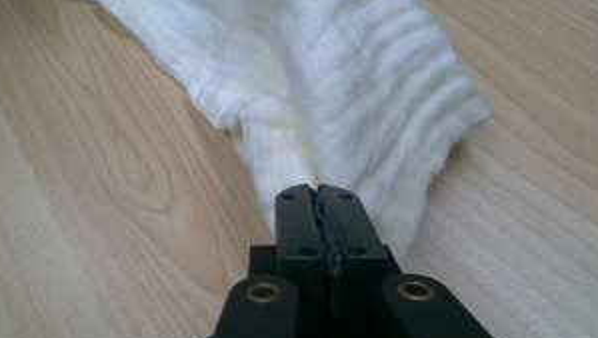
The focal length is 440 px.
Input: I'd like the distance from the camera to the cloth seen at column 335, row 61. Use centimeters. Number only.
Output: 15.8
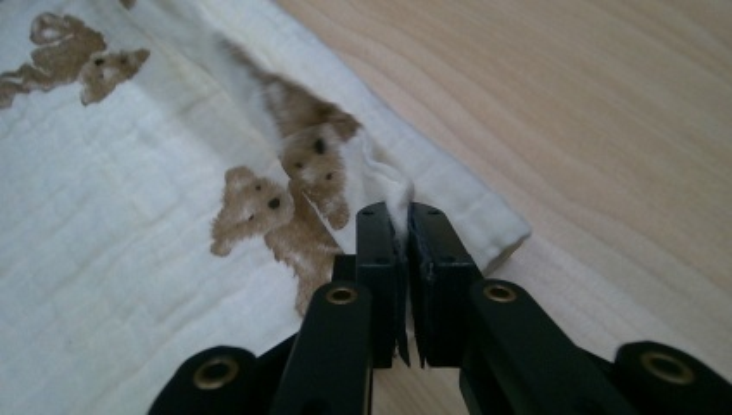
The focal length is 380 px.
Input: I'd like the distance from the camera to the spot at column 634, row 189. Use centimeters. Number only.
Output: 14.0
